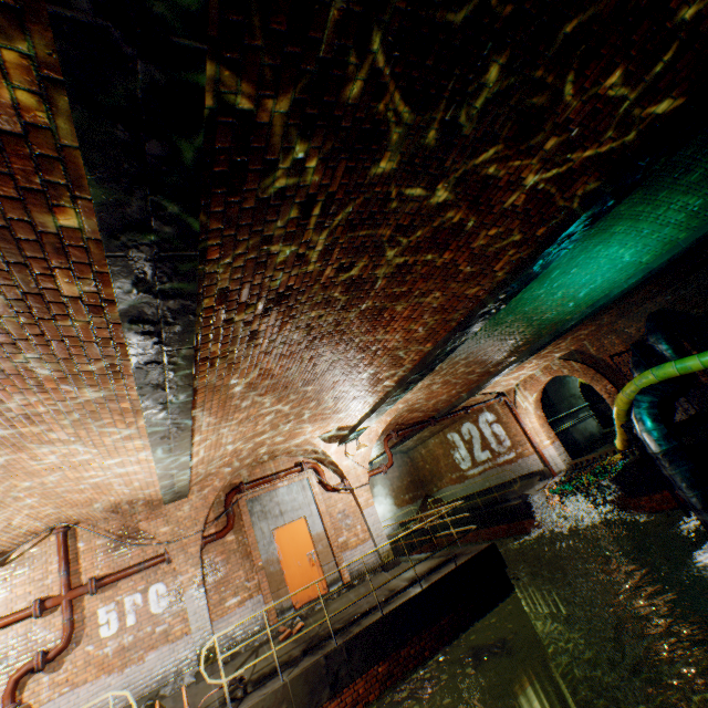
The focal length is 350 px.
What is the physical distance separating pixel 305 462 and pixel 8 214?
10.6 metres

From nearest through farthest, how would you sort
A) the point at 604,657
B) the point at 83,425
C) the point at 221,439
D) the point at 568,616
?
the point at 83,425 < the point at 221,439 < the point at 604,657 < the point at 568,616

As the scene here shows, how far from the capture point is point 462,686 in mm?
8211

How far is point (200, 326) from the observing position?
356 cm

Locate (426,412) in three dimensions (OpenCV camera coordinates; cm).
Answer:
(290, 232, 1416)

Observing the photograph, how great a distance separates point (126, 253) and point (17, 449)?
4.32 meters

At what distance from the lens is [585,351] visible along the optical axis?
13.9 m

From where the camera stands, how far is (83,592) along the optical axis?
8.19 metres

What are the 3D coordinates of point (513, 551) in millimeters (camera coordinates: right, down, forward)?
(7077, 8742, 15672)

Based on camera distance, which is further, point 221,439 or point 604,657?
point 604,657

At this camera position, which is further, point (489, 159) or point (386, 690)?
point (386, 690)

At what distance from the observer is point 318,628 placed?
896 cm

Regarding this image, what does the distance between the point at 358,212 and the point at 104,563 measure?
10413 millimetres

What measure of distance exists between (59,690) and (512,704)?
10075 millimetres

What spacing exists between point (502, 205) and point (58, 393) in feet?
17.8

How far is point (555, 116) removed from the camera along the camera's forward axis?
336 cm

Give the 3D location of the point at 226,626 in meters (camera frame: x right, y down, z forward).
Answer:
(-3.23, 6.88, 8.94)

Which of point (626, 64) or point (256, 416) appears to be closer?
point (626, 64)

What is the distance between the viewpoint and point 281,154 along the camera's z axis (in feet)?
8.07

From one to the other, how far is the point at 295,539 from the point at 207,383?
304 inches

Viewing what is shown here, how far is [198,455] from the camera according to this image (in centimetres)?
713

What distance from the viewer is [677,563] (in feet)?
34.7

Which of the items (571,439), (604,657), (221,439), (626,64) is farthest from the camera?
(571,439)
